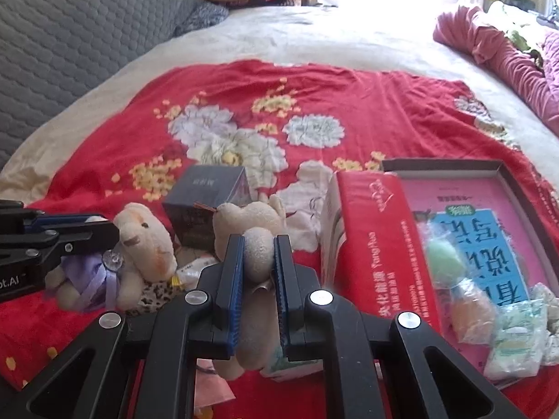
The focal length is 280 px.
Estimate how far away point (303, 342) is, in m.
0.064
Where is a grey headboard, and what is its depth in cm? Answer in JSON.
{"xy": [46, 22], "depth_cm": 58.2}
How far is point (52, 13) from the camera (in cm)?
59.3
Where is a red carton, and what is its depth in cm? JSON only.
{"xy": [372, 259], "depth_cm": 18.9}
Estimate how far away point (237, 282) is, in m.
0.086
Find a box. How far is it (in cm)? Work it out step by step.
Position in the image: (204, 185)
Edges: (177, 238), (232, 166)
Apparent size = √((232 − 177)² + (238 − 166)²) = 91 px
Physical size ≈ 10.7 cm
Distance = focal length × physical size / apparent size = 280 × 10.7 / 91 = 32.9 cm
